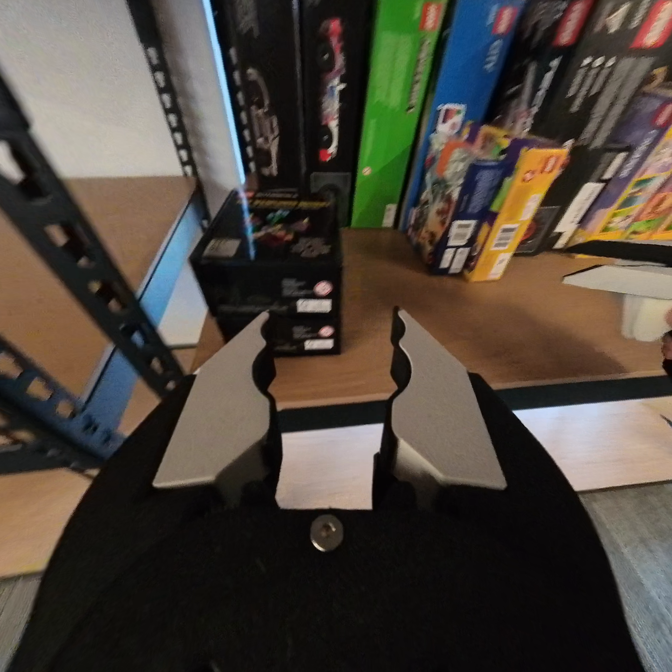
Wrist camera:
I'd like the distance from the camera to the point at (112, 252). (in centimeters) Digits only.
41.7

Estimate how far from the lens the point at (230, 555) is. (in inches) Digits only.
1.9

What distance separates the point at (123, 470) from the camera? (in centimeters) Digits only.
6.4

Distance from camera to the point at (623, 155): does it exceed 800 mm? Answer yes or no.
no

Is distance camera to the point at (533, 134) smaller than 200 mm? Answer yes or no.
no

